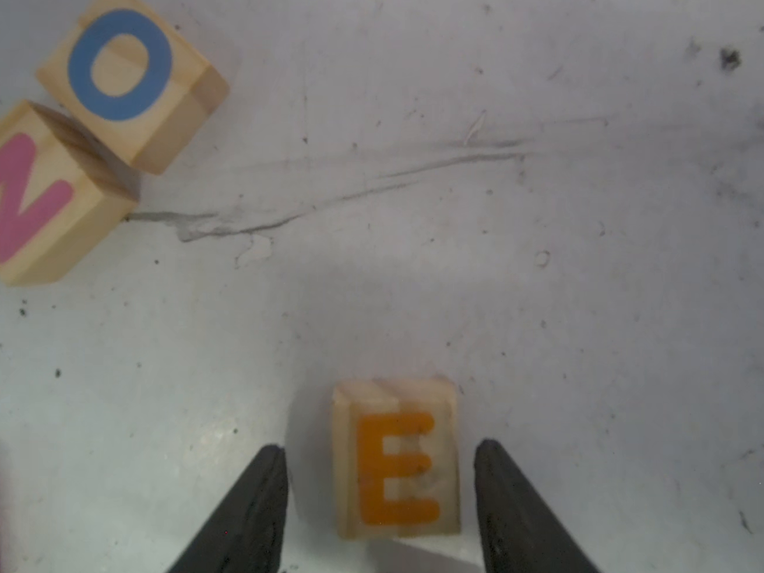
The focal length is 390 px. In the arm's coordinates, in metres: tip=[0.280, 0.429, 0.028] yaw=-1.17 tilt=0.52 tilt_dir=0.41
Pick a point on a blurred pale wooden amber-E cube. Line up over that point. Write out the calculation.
Blurred pale wooden amber-E cube: pixel (397, 460)
Going straight down, the gripper lands at: (379, 467)
Offset right in the picture: about 0.004 m
Offset up in the picture: about 0.004 m
Picture right, in the arm's axes = (cos(yaw), sin(yaw)) = (cos(-1.17), sin(-1.17)) = (0.390, -0.921)
Picture up, in the arm's axes = (-sin(yaw), cos(yaw)) = (0.921, 0.390)
Move = offset right * picture right + offset up * picture up = 0.004 * (0.390, -0.921) + 0.004 * (0.921, 0.390) = (0.005, -0.002) m
New position = tip + move = (0.280, 0.429) + (0.005, -0.002) = (0.285, 0.427) m
Distance to move = sqrt(0.005^2 + (-0.002)^2) = 0.005 m
Lined up before the move (within 0.02 m)? 0.005 < 0.02, so yes
